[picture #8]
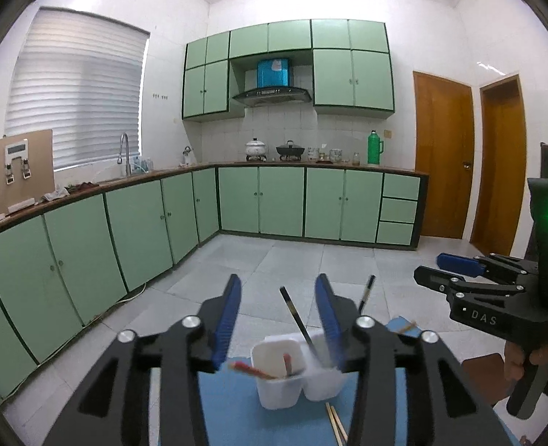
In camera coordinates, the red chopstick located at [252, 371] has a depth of 19 cm.
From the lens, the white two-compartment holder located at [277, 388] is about 23 cm away.
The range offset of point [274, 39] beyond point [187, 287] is 31 cm.
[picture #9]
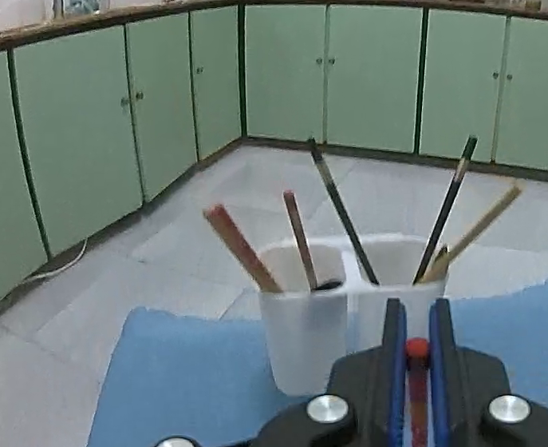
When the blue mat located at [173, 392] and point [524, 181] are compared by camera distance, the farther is point [524, 181].
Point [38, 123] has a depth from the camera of 139 cm.
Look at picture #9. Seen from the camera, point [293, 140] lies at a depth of 251 cm.
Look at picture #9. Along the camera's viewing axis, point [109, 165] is 171 cm out.
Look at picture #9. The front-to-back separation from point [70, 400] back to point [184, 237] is 67 cm.
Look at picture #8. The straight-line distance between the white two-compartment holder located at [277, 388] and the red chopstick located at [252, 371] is 8 cm.
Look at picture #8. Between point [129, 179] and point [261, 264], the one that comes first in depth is point [129, 179].
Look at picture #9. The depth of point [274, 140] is 258 cm.
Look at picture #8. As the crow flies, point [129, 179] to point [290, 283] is 130 cm.
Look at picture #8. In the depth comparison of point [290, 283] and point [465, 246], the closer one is point [290, 283].
